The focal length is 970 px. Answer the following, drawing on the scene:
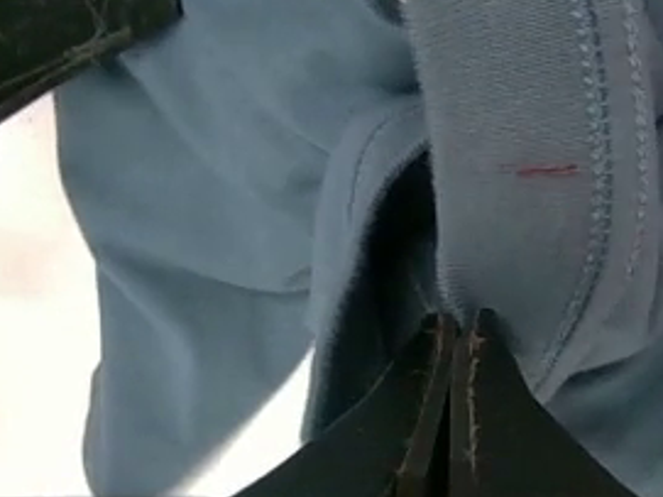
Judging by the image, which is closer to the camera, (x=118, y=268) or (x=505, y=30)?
(x=505, y=30)

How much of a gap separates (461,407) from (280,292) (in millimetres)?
135

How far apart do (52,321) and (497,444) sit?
248 millimetres

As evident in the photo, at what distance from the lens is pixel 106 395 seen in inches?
10.79

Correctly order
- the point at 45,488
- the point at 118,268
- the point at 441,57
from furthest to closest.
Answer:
the point at 45,488 > the point at 118,268 > the point at 441,57

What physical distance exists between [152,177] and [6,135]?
0.109 meters

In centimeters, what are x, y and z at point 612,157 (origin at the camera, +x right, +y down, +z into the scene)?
(3.8, -1.2, 12.5)

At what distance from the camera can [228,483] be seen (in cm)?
27.8

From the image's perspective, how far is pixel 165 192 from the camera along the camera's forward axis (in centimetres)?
24.1

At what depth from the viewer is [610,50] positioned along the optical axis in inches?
4.82

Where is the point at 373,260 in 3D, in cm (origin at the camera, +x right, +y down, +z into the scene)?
(0.7, 0.2, 15.6)

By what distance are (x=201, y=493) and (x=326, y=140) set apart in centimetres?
12.5

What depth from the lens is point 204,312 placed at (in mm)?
252

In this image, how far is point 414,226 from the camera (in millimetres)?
155

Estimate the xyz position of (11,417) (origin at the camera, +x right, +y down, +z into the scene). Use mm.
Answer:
(-101, 54, 333)

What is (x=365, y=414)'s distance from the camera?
0.106 m

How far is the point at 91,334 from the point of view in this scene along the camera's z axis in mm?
310

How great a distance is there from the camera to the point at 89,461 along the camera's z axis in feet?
0.970

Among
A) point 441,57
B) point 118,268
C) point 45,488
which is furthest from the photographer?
point 45,488

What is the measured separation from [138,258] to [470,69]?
0.144m

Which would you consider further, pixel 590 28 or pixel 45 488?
pixel 45 488

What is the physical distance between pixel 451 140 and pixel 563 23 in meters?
0.021

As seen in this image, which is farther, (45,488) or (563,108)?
(45,488)
